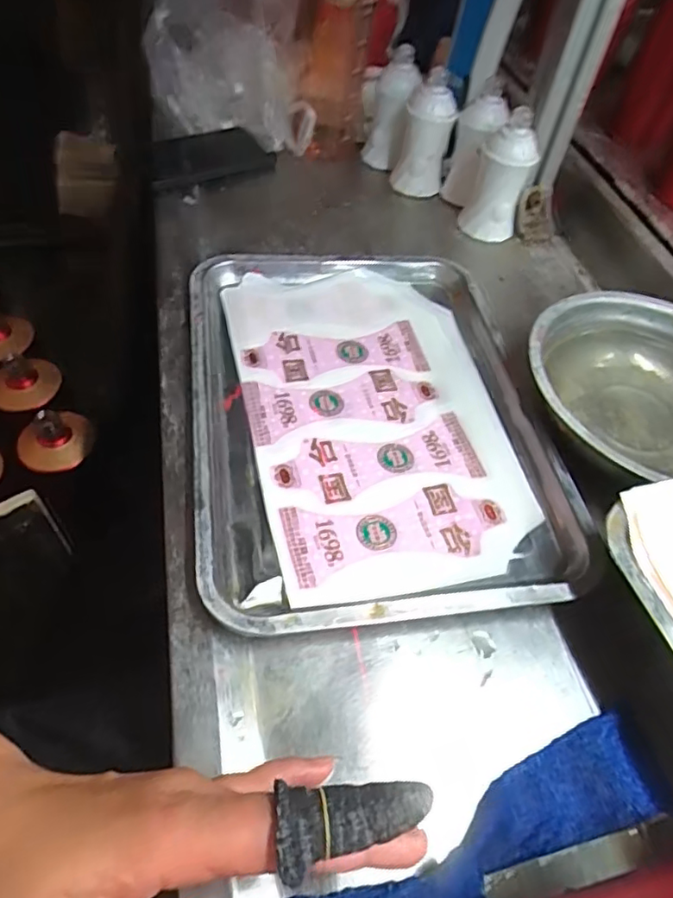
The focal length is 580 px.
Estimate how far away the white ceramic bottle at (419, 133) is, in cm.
62.9
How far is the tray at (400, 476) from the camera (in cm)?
43.6
